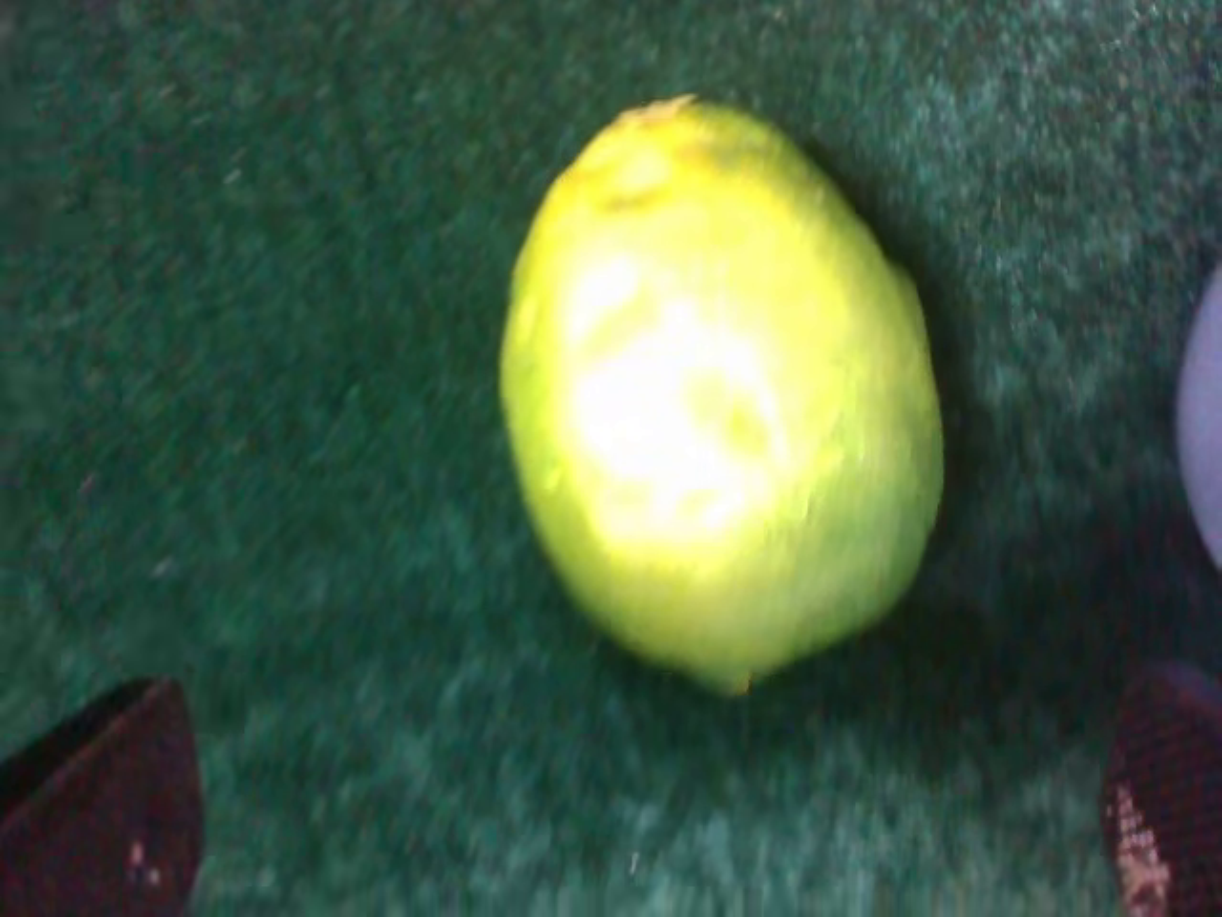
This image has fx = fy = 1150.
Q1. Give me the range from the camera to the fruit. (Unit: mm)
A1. About 146 millimeters.

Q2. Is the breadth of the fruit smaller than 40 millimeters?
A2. No.

